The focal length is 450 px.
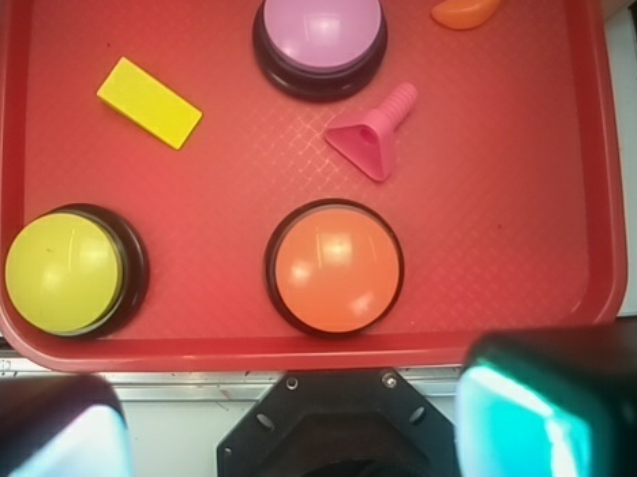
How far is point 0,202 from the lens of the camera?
27.1 cm

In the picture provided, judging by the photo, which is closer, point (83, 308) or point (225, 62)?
point (83, 308)

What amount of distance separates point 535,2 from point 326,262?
242 mm

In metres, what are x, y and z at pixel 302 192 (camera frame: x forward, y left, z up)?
(0.291, 0.011, 0.030)

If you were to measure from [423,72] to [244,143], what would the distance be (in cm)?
12.8

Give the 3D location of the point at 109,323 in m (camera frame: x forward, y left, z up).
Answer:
(0.269, 0.128, -0.052)

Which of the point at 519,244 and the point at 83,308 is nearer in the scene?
the point at 83,308

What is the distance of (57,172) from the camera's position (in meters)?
0.28

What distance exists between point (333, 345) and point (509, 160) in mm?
169

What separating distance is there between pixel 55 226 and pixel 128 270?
0.159 feet

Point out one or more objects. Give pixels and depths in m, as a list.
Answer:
- red tray (596, 113): 0.296 m
- pink button (322, 23): 0.263 m
- orange button (334, 267): 0.251 m

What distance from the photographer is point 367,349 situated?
27.9 centimetres

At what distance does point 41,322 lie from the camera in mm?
248

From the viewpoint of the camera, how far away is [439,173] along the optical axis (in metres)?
0.30

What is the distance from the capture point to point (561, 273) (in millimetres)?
299

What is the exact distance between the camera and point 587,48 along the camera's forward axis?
11.81 inches

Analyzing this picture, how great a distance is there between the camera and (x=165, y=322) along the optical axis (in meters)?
0.28
